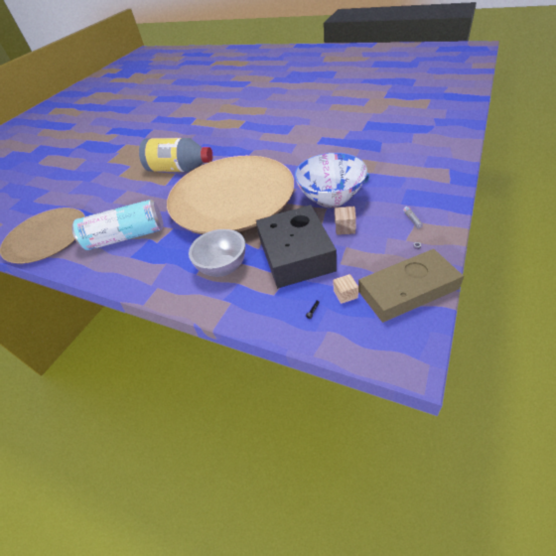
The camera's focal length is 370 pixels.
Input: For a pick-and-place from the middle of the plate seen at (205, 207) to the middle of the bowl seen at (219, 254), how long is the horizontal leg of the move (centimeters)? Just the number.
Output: 16.0
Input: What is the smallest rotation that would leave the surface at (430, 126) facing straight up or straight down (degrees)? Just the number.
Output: 0
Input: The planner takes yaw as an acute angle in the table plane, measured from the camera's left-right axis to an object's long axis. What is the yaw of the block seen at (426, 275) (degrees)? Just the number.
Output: 22
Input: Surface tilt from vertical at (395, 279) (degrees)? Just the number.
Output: 90
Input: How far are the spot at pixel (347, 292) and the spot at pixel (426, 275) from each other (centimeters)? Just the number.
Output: 9.9
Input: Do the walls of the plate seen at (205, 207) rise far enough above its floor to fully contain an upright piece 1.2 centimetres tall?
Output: yes
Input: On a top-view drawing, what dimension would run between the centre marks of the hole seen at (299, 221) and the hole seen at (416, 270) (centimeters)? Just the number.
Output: 17.5
